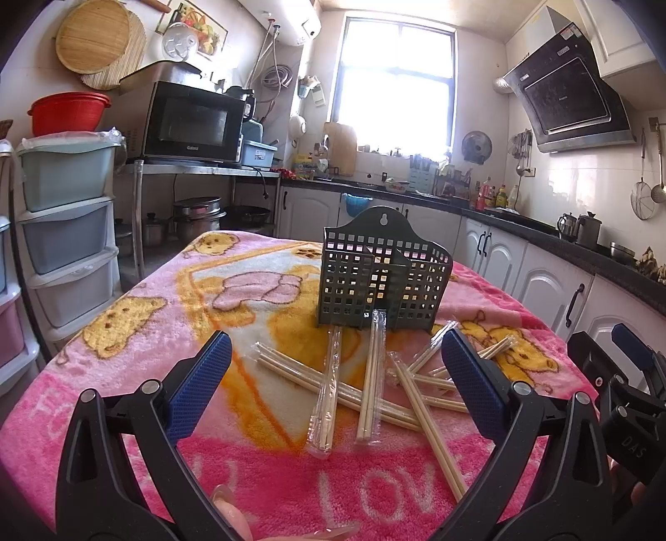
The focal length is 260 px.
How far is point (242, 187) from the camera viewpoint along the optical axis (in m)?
1.75

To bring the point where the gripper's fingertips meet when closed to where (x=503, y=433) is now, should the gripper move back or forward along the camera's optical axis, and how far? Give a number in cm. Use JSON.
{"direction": "back", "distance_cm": 8.0}

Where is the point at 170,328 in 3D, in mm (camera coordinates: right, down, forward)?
(-204, 80, 272)

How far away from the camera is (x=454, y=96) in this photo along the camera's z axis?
5.857ft

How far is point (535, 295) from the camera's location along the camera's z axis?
674 mm

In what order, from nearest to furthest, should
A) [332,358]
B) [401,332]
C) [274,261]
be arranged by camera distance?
[332,358] < [401,332] < [274,261]

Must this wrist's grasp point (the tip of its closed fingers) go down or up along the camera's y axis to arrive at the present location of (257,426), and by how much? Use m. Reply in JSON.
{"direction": "down", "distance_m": 0.098}

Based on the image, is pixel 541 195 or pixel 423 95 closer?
pixel 541 195

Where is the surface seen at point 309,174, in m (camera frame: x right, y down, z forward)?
(-0.186, -0.727, 1.971)

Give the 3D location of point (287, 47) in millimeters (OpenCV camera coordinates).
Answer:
(-373, -1835, 1552)

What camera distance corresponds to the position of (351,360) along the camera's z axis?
0.28m

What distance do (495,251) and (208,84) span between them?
1830mm

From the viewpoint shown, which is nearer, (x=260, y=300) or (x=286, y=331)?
(x=286, y=331)

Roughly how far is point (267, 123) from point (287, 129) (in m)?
0.17

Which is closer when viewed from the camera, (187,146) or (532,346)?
(532,346)

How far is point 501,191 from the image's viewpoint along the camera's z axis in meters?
1.65

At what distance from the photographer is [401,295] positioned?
0.33m

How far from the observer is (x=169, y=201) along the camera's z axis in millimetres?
1123

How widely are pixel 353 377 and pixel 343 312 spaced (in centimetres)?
10.3

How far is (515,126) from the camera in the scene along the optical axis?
157.5 centimetres

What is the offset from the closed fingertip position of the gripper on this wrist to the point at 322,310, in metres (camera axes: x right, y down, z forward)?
(-0.013, 0.024, 0.206)

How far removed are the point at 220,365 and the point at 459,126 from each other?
2.44 m

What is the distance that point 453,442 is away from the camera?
16.7 cm

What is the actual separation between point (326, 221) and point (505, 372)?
1.53 m

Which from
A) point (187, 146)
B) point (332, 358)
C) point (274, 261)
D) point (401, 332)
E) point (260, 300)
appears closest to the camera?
point (332, 358)

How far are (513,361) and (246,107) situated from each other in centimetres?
142.7

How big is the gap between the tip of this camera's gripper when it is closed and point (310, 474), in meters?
0.12
